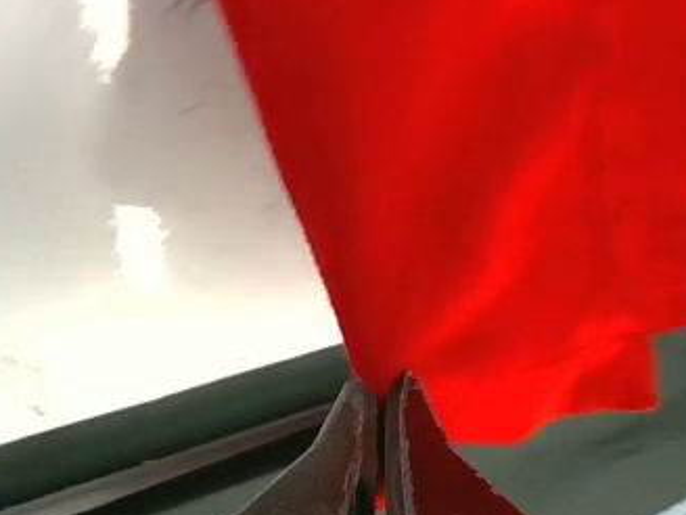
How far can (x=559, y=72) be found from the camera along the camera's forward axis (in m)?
0.235

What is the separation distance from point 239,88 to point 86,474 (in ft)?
0.344

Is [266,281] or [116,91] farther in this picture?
[266,281]

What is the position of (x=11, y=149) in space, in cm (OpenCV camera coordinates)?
(-6.5, -2.1, 16.7)

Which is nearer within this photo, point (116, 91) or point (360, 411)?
point (360, 411)

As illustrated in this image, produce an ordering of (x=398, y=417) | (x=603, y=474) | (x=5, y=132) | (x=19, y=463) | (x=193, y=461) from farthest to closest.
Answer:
(x=603, y=474) → (x=193, y=461) → (x=19, y=463) → (x=5, y=132) → (x=398, y=417)

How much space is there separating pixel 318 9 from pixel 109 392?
103 millimetres

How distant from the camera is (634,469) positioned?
1.152 feet

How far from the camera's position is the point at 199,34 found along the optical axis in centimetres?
17.7

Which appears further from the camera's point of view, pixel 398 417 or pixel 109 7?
pixel 109 7

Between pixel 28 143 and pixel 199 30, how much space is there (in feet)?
0.138

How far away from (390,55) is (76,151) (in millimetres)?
77

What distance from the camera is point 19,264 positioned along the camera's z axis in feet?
0.581

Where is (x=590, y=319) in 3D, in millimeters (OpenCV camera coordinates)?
(81, 20, 264)

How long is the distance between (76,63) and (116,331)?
63 millimetres

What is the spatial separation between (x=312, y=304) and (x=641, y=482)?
0.217 metres

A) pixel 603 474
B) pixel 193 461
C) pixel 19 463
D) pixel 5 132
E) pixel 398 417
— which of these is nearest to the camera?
pixel 398 417

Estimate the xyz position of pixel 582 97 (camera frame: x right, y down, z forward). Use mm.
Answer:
(71, -47, 242)

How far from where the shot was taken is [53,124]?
0.554 feet

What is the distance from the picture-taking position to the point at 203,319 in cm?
20.7

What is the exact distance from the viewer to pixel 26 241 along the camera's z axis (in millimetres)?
176

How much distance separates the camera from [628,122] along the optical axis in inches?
9.96

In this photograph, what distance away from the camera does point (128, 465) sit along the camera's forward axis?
0.710 feet
